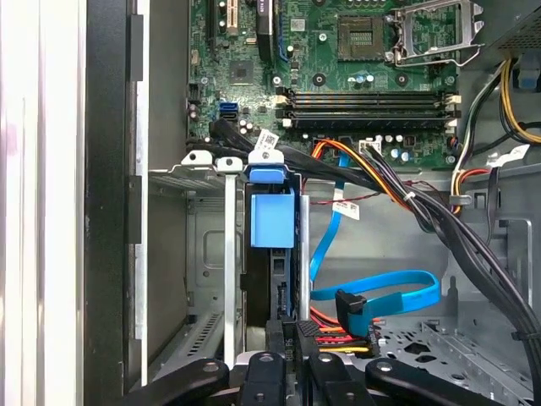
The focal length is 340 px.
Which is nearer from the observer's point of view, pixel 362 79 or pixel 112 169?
pixel 112 169

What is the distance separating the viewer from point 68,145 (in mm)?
145

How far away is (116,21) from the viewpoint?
151 millimetres

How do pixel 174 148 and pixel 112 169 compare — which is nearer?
pixel 112 169

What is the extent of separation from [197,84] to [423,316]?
0.989ft

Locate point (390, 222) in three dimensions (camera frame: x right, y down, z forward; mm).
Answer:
(116, 15, 320)

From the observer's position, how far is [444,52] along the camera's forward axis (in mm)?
283

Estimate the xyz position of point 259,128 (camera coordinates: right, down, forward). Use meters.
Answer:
(-0.009, -0.072, 0.305)

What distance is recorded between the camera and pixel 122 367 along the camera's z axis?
14.9 cm

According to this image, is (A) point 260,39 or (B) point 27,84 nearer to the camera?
(B) point 27,84

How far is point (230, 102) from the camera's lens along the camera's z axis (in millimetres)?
299

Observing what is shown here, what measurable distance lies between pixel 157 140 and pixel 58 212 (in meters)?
0.083

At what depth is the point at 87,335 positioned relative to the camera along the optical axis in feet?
0.490

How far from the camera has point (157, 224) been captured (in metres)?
0.233

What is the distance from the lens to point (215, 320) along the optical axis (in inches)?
11.23

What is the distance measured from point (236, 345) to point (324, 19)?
0.287 meters

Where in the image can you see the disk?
(273, 279)

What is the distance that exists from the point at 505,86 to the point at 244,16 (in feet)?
0.769
